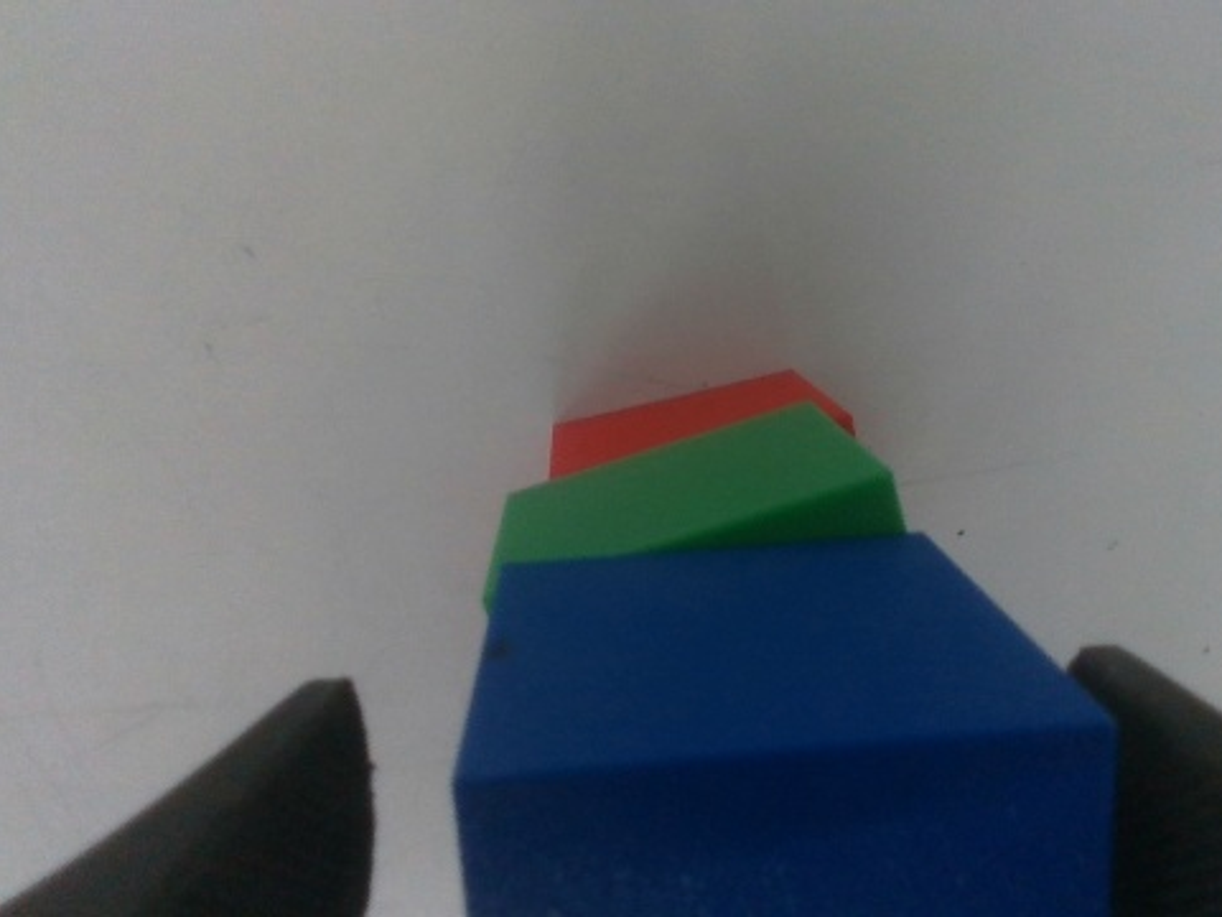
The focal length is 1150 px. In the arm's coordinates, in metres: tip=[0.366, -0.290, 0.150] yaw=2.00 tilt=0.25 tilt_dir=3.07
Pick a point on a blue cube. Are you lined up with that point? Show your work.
Blue cube: pixel (765, 714)
Where the gripper would land: (738, 741)
Error right in the picture ≈ 0.001 m
Error up in the picture ≈ 0.007 m
Picture right, in the arm's axes = (cos(yaw), sin(yaw)) = (cos(2.00), sin(2.00)) = (-0.416, 0.909)
Picture up, in the arm's axes = (-sin(yaw), cos(yaw)) = (-0.909, -0.416)
Move = error right × picture right + error up × picture up = 0.001 × (-0.416, 0.909) + 0.007 × (-0.909, -0.416) = (-0.007, -0.002) m
Goal = tip + move = (0.366, -0.290) + (-0.007, -0.002) = (0.359, -0.292) m
Length of the move = √((-0.007)² + (-0.002)²) = 0.007 m
Lined up (within 0.02 m)? 0.007 < 0.02, so yes
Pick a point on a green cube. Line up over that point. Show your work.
Green cube: pixel (678, 510)
Where the gripper would land: (738, 741)
Error right in the picture ≈ -0.001 m
Error up in the picture ≈ 0.016 m
Picture right, in the arm's axes = (cos(yaw), sin(yaw)) = (cos(2.00), sin(2.00)) = (-0.416, 0.909)
Picture up, in the arm's axes = (-sin(yaw), cos(yaw)) = (-0.909, -0.416)
Move = error right × picture right + error up × picture up = -0.001 × (-0.416, 0.909) + 0.016 × (-0.909, -0.416) = (-0.014, -0.008) m
Goal = tip + move = (0.366, -0.290) + (-0.014, -0.008) = (0.352, -0.298) m
Length of the move = √((-0.014)² + (-0.008)²) = 0.016 m
Lined up to begin with (within 0.02 m)? 0.016 < 0.02, so yes
